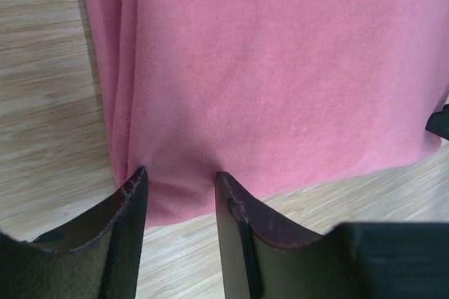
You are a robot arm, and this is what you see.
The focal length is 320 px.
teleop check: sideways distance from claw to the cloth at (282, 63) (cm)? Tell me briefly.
Looks like 4.9 centimeters right.
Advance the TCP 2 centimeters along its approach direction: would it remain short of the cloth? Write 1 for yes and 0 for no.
1
